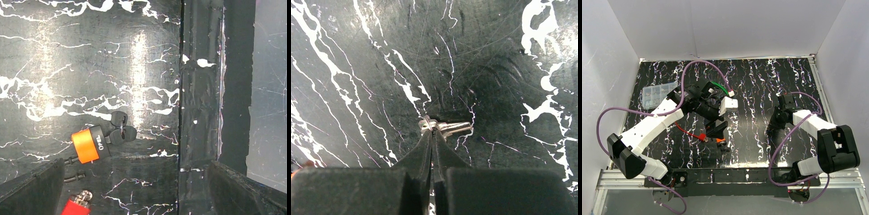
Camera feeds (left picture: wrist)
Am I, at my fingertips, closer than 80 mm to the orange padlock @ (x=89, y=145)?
no
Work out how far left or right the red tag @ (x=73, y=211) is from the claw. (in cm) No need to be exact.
left: 9
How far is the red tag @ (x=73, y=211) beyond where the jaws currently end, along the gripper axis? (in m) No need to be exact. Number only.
0.05
